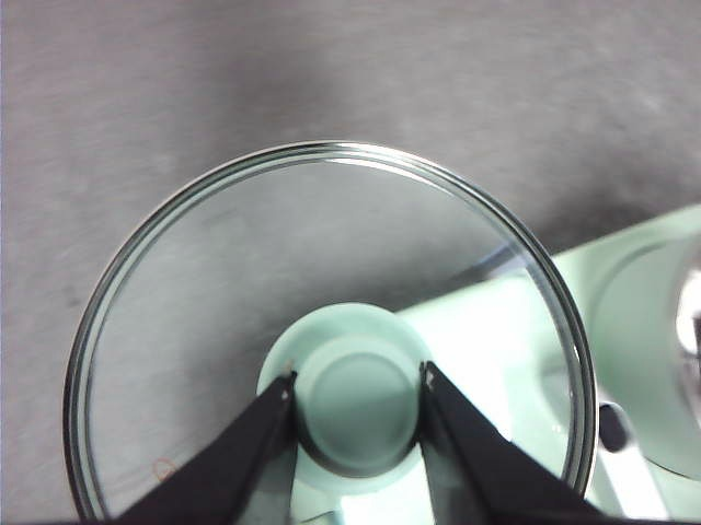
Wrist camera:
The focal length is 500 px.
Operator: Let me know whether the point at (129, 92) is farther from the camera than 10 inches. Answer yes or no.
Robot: Yes.
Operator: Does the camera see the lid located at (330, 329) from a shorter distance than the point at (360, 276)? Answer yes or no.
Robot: Yes.
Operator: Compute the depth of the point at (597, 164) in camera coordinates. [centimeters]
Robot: Estimated at 41 centimeters.
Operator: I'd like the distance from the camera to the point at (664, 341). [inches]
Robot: Depth: 10 inches.
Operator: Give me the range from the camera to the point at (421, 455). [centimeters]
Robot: It's about 12 centimeters away.
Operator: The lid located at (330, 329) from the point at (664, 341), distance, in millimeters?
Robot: Straight line: 206 millimeters.
